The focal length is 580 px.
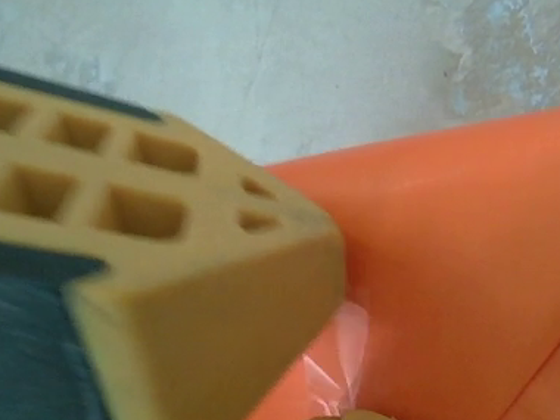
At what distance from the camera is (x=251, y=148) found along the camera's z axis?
318mm

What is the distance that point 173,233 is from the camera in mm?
76

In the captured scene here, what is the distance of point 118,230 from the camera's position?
0.074m

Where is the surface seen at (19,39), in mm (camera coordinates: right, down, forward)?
(-204, -135, 487)

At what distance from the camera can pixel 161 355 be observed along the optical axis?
0.061m

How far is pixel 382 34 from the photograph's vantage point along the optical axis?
265mm

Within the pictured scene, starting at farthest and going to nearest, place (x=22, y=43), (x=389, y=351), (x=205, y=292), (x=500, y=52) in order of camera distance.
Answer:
(x=22, y=43) > (x=500, y=52) > (x=389, y=351) > (x=205, y=292)

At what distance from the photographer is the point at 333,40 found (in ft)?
0.929

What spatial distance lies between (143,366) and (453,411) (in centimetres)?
4.3

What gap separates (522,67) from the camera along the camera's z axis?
0.222 m

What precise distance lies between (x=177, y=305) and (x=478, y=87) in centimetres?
20.4

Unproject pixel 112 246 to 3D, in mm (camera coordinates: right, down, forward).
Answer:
(-17, 4, 63)

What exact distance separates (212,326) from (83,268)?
1.6cm

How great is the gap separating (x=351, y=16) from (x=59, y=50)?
0.260m

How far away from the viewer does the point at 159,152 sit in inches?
3.62

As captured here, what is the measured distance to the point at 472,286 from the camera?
76mm

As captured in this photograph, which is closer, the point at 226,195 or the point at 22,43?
the point at 226,195

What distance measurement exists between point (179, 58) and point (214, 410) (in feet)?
1.031

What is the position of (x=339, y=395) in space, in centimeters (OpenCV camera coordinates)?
(1.0, 3.1, 9.4)

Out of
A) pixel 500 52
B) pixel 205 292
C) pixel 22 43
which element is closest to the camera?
pixel 205 292

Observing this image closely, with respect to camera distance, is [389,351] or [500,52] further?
[500,52]

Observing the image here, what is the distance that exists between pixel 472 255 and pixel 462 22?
19.1cm
